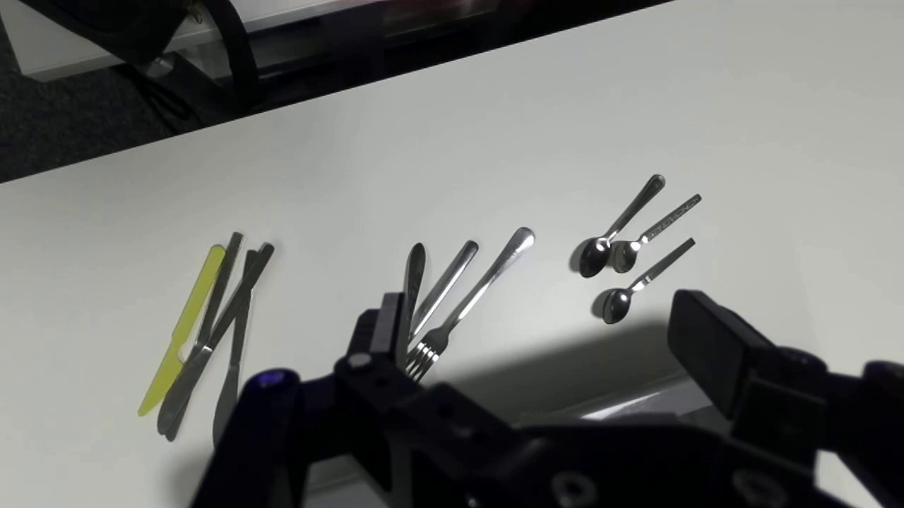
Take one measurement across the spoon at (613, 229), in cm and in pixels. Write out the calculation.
Actual span ≈ 13.3 cm
Edge pixels: (581, 274), (655, 174)
Apparent span = √((655 − 581)² + (274 − 174)²) = 124 px
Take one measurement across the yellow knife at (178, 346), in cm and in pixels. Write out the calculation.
Actual span ≈ 17.5 cm
Edge pixels: (151, 409), (223, 246)
Apparent span = √((223 − 151)² + (409 − 246)²) = 178 px
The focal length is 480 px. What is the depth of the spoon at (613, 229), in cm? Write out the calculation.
Distance = focal length × actual span / apparent span = 480 × 13.3 / 124 = 51.5 cm
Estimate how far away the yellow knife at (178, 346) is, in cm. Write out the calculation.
Distance = focal length × actual span / apparent span = 480 × 17.5 / 178 = 47.2 cm
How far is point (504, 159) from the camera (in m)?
0.491
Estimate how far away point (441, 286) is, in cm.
49.2
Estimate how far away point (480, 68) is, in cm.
48.3
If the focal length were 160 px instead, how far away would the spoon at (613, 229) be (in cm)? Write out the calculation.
Distance = focal length × actual span / apparent span = 160 × 13.3 / 124 = 17.2 cm
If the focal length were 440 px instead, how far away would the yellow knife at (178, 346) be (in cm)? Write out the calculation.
Distance = focal length × actual span / apparent span = 440 × 17.5 / 178 = 43.3 cm
